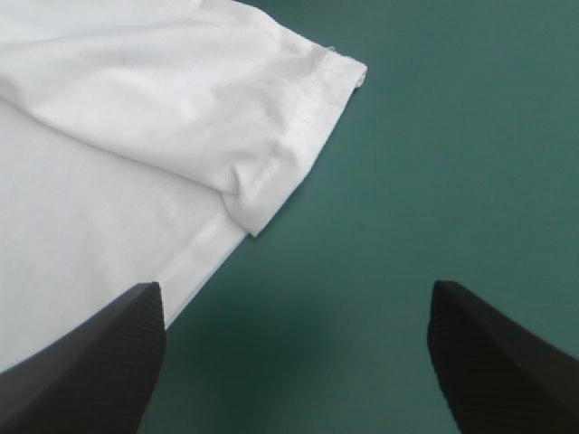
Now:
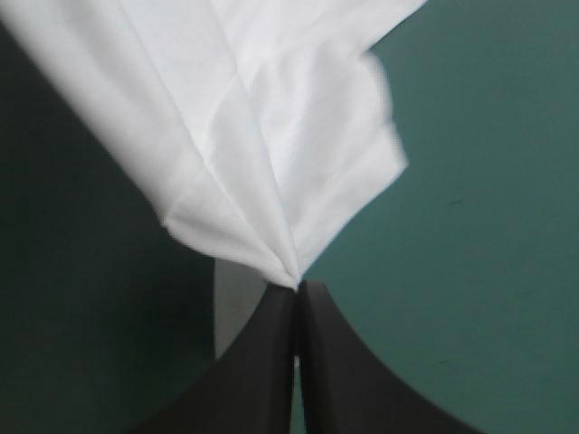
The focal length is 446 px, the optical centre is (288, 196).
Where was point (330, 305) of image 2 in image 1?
on the gripper
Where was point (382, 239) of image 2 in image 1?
out of view
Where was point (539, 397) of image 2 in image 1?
out of view
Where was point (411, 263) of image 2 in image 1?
out of view
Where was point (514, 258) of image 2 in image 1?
out of view
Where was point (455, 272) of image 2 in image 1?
out of view
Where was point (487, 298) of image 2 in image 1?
out of view
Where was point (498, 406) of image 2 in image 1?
out of view
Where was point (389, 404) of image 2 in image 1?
on the gripper
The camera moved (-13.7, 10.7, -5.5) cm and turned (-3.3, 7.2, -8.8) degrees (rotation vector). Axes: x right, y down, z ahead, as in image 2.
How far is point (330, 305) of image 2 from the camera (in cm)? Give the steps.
In image 1: it moves with the camera, so can't triangulate
Depth ≈ 10.3 cm
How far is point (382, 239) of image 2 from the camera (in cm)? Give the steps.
In image 1: out of view, so can't triangulate
Depth ≈ 26.8 cm
